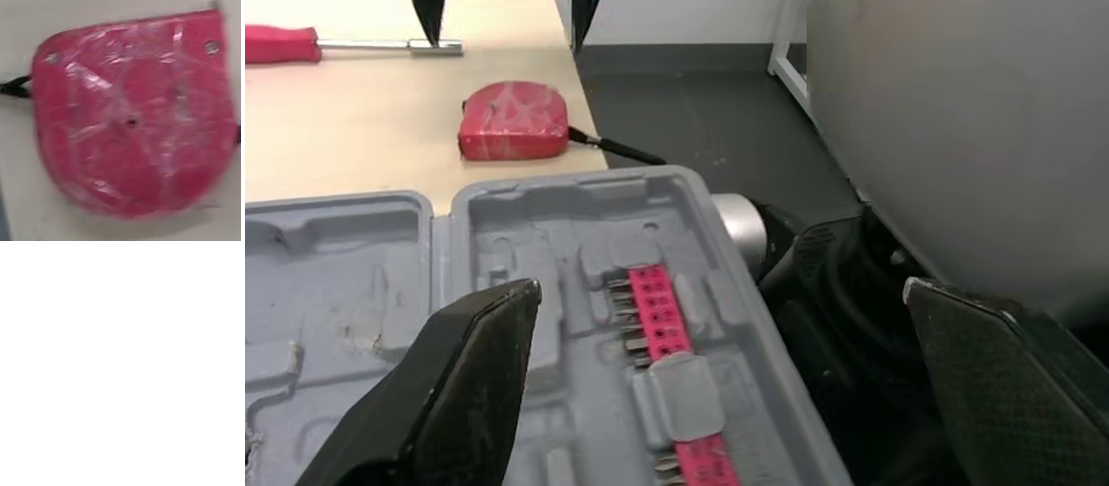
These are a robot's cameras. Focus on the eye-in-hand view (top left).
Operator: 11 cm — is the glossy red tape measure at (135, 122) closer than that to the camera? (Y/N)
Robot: N
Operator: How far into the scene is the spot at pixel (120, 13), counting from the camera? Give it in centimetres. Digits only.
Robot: 15.4
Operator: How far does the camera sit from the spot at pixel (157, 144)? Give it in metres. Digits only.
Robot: 0.136
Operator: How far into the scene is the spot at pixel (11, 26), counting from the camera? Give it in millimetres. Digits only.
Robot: 154
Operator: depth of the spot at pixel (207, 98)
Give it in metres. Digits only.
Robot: 0.136
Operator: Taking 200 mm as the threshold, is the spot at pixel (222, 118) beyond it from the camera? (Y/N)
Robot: N
